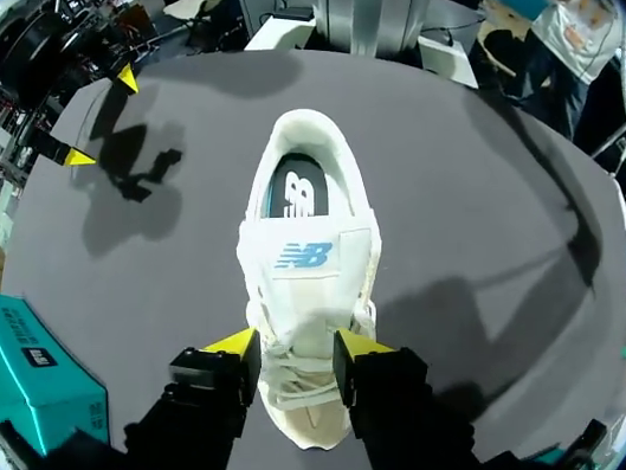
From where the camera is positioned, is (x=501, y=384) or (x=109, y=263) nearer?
(x=501, y=384)

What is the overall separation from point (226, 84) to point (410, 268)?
383 millimetres

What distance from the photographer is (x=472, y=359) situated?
0.21 meters

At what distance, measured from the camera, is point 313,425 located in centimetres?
15.4

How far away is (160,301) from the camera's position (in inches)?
9.79

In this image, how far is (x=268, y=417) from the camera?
0.21m

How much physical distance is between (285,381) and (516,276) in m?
0.29

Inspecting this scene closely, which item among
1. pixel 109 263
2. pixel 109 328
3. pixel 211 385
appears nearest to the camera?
pixel 211 385

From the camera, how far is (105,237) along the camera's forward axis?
276 mm

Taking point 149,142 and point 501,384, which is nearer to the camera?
point 501,384

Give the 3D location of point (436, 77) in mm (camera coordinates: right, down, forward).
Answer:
(213, -272, 332)

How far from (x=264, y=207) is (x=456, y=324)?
0.759 feet

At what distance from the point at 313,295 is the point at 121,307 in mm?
283

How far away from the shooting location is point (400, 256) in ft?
0.83

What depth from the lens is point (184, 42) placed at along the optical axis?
5.180 ft

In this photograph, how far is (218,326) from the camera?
240mm

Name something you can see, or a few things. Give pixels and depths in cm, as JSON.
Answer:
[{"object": "dark insole", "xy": [295, 187], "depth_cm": 22.7}]

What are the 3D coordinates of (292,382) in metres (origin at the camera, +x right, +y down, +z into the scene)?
(-0.014, 0.105, 0.156)
